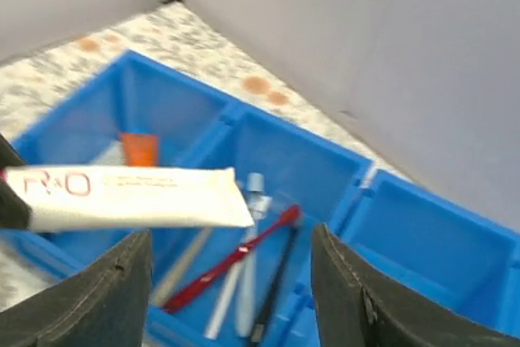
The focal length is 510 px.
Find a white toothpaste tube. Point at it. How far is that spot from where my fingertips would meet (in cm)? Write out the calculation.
Where the fingertips would meet: at (231, 241), depth ≈ 14.9 cm
White toothpaste tube: at (69, 196), depth ≈ 27.2 cm
Forward = object depth - fingertip depth = 27.2 - 14.9 = 12.3 cm
Right of the fingertips ≈ -8.7 cm
Down from the fingertips ≈ -0.8 cm
Straight-line distance = √(forward² + right² + down²) = √(12.3² + (-8.7)² + (-0.8)²) = 15.1 cm
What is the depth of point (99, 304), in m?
0.092
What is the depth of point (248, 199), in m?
0.577
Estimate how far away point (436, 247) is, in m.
0.519
